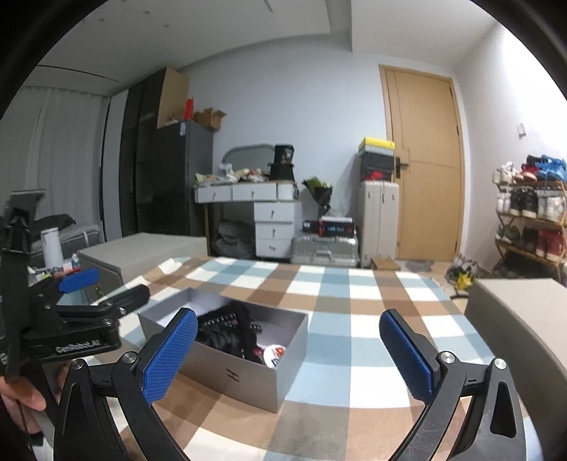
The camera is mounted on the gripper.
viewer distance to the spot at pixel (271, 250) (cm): 185.0
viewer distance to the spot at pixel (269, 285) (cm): 46.4
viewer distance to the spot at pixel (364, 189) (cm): 153.2
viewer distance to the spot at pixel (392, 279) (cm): 48.5
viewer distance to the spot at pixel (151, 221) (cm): 209.9
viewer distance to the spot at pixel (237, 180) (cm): 184.3
